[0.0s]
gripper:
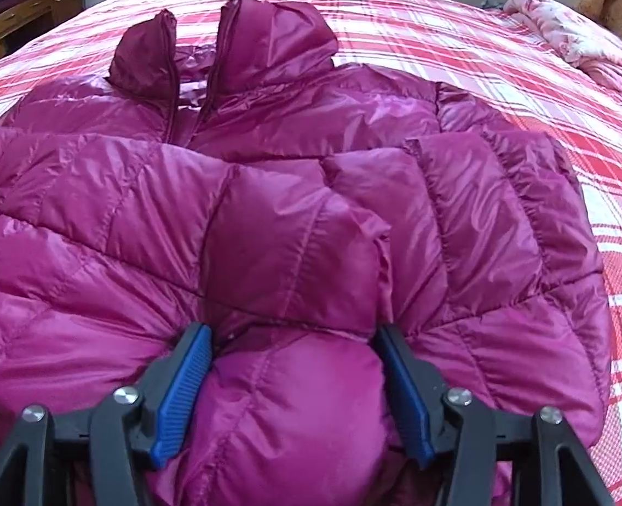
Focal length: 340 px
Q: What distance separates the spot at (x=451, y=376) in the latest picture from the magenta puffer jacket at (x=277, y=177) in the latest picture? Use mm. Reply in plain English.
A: The distance is about 98 millimeters.
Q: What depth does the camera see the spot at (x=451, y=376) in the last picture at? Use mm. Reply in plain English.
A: The camera is 101 millimeters from the spot at (x=451, y=376) in the last picture.
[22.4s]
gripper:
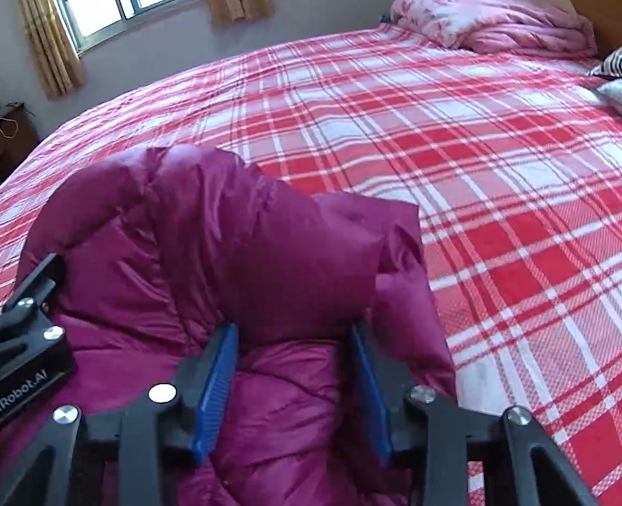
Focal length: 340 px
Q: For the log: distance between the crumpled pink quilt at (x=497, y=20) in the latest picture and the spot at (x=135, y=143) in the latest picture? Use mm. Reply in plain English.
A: Approximately 882 millimeters.
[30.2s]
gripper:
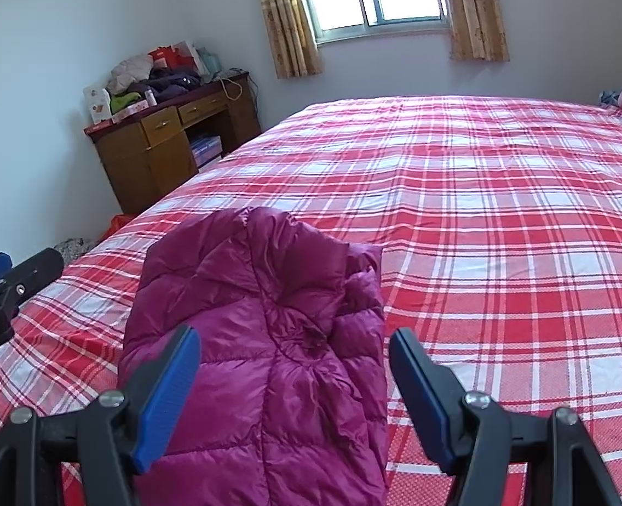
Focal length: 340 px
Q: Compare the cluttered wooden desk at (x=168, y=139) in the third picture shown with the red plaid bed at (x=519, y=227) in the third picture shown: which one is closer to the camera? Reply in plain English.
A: The red plaid bed is closest.
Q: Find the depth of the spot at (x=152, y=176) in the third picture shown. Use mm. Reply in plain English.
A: Depth: 1770 millimeters.
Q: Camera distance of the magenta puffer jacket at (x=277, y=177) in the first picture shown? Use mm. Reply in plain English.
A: That's 131 millimeters.
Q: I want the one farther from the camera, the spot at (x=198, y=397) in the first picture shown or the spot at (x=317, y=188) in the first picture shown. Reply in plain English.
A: The spot at (x=317, y=188) in the first picture shown is the farther one.
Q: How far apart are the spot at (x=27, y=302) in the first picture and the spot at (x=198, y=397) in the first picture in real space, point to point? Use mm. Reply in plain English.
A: About 81 millimeters, straight-line.
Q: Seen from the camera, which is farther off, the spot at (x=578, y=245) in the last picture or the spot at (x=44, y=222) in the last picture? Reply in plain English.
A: That would be the spot at (x=44, y=222) in the last picture.
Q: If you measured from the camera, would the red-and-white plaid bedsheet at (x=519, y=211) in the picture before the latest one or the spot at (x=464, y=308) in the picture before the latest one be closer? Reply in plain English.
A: The spot at (x=464, y=308) in the picture before the latest one is closer.
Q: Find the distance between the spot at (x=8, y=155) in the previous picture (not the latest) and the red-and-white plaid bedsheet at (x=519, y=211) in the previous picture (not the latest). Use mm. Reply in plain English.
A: About 2626 millimeters, straight-line.
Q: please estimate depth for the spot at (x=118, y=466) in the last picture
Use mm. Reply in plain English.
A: Maybe 55 millimeters.
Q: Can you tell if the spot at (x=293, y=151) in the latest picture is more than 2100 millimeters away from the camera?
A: No.
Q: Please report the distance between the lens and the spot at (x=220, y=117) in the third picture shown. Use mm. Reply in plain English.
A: It's about 2286 millimeters away.
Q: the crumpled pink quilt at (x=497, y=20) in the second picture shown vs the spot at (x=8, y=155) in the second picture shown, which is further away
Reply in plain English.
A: The spot at (x=8, y=155) in the second picture shown is deeper.
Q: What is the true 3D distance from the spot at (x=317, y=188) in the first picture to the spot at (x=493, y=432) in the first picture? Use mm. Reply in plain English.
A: Looks like 101 millimeters.
